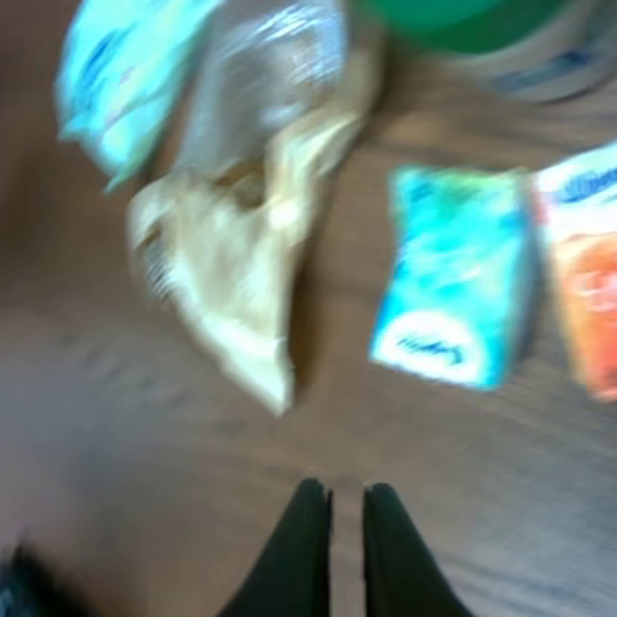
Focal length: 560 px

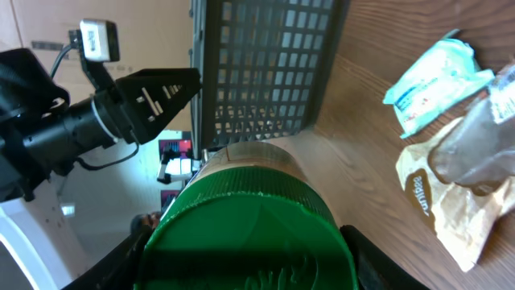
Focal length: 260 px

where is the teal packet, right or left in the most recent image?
right
